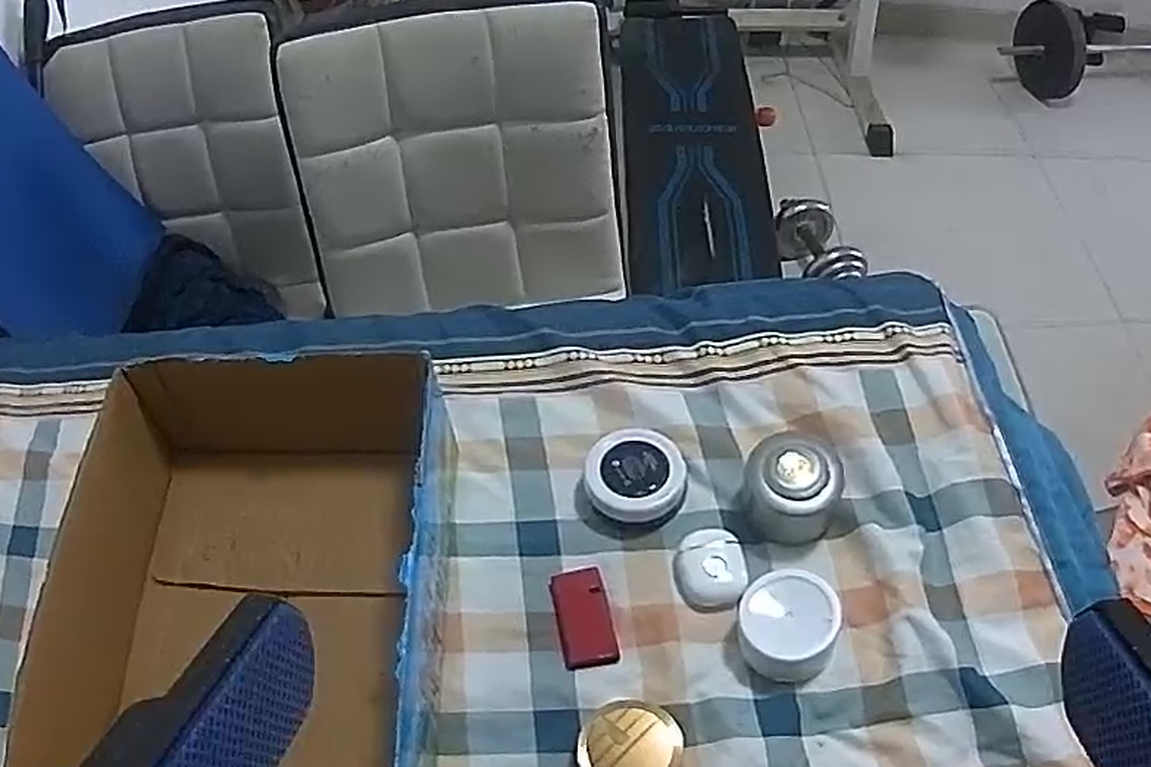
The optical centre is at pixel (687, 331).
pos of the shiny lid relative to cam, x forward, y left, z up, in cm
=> (63.4, -7.8, -10.0)
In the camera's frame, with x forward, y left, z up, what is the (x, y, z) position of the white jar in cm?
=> (56.6, -6.8, -18.4)
